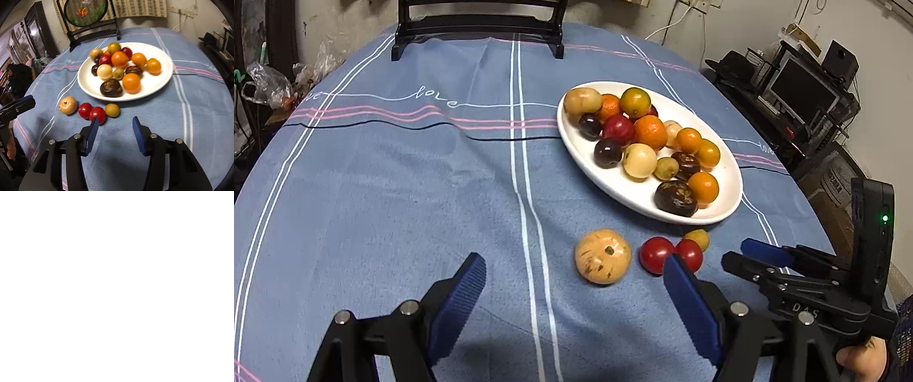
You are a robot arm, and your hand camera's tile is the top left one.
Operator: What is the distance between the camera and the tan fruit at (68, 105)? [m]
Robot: 0.175 metres
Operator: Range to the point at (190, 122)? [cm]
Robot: 11.6 centimetres
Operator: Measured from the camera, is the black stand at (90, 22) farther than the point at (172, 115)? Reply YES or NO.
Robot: YES
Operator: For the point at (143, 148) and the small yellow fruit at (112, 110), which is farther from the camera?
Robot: the small yellow fruit at (112, 110)
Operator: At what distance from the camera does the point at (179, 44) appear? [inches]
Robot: 10.9 inches
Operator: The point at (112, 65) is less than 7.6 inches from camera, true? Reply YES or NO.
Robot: NO
